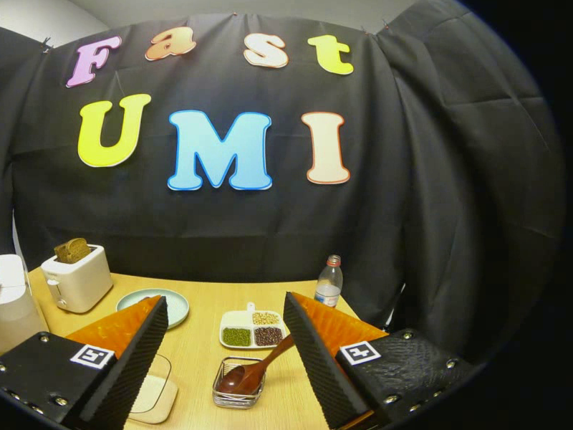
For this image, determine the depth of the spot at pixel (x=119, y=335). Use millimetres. 72 millimetres
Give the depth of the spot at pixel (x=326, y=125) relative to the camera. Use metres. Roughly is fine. 0.80 metres
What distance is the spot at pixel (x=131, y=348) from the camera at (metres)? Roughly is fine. 0.06 metres
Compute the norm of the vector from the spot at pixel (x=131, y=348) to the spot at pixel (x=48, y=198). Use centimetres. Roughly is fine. 105 centimetres
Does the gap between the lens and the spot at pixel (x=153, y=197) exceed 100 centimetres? no
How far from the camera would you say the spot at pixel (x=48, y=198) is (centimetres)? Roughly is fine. 57 centimetres
